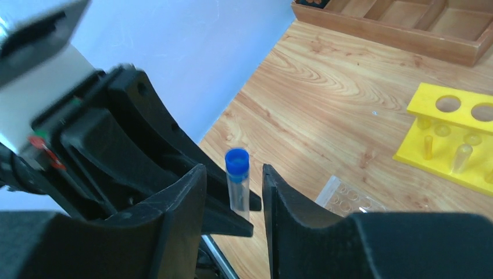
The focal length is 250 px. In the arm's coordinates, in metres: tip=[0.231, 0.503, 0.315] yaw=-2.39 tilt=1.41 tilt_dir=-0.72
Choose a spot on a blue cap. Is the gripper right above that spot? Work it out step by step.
Blue cap: at (236, 158)
Spot straight below the gripper: (345, 234)
Gap right in the image: about 0.011 m, after correcting for the viewing angle (in raw pixels, the point is left of the landing spot)
Gap up in the image: about -0.001 m
Image right, in the arm's axes = (cos(yaw), sin(yaw)) = (cos(-2.39), sin(-2.39)) = (-0.731, -0.683)
Image up, in the arm's axes = (-sin(yaw), cos(yaw)) = (0.683, -0.731)
Move = gap right * image right + gap up * image up = 0.011 * (-0.731, -0.683) + (-0.001) * (0.683, -0.731) = (-0.009, -0.007) m
New position = tip + move = (0.231, 0.503) + (-0.009, -0.007) = (0.222, 0.496) m
Length of the move = sqrt((-0.009)^2 + (-0.007)^2) = 0.011 m
Lined up (within 0.02 m)? 0.011 < 0.02, so yes
